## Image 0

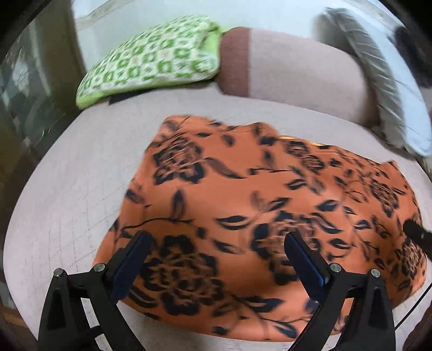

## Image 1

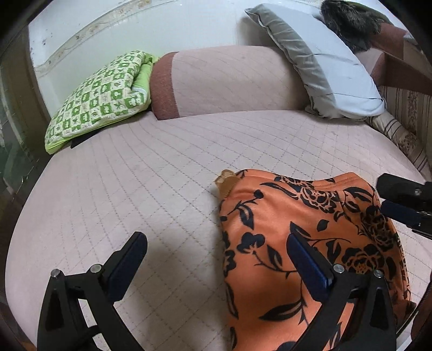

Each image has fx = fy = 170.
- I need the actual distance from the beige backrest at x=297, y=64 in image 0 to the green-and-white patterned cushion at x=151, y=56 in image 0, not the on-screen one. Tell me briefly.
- Around 40.4 cm, point to point.
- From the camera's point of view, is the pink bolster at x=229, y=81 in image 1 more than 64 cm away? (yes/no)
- No
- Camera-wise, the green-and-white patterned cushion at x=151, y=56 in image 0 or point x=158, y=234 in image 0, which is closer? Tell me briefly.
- Closer: point x=158, y=234 in image 0
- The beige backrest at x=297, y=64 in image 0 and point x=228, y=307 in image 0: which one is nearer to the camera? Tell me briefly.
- Point x=228, y=307 in image 0, it seems.
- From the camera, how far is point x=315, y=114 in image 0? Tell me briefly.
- Roughly 36.0 cm.
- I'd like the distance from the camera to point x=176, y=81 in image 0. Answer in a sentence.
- It's roughly 37.6 cm from the lens.
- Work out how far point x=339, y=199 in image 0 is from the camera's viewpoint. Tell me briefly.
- Maybe 15.8 cm.
